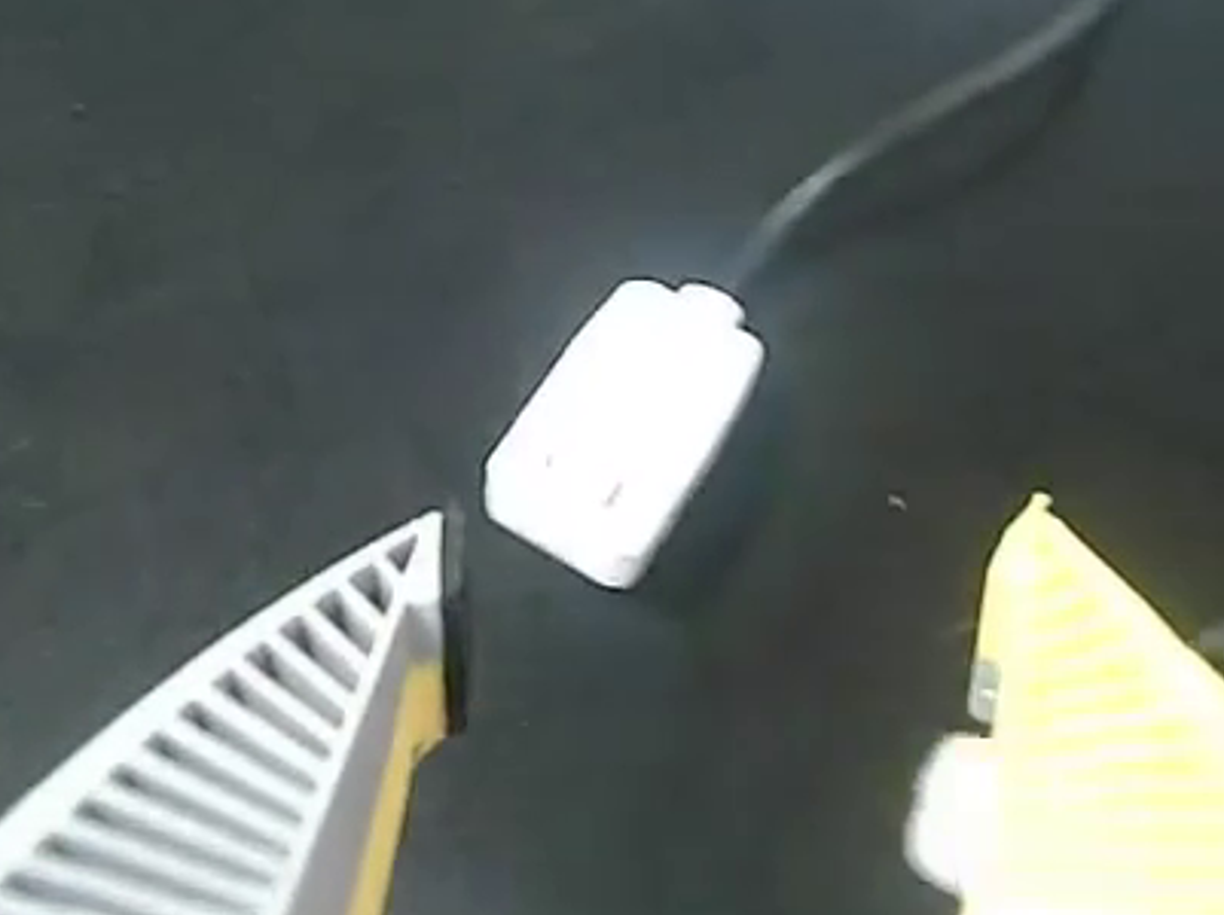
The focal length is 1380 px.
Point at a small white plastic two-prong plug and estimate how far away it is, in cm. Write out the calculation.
Location: (602, 459)
Opposite edges: (544, 550), (707, 288)
Apparent span = √((707 - 544)² + (550 - 288)²) = 309 px
Real span ≈ 5.6 cm
Depth = focal length × real span / apparent span = 1380 × 5.6 / 309 = 25.0 cm
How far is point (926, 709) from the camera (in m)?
0.238
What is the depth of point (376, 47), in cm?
29.4
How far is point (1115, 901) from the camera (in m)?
0.082
